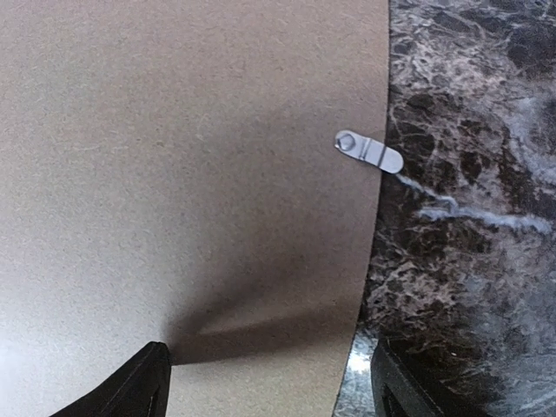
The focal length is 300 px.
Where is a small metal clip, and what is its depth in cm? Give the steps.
Pixel: (358, 147)
Opposite edges: (335, 136), (403, 165)
Size in pixels = √((403 − 335)² + (165 − 136)²) = 74 px
Actual size ≈ 2.4 cm
Distance from the camera = focal length × actual size ÷ size in pixels = 300 × 2.4 ÷ 74 = 9.7 cm
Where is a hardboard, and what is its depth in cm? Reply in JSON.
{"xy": [184, 208], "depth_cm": 10.4}
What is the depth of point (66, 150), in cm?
11.3
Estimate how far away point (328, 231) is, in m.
0.098
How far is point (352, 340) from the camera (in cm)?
10.0
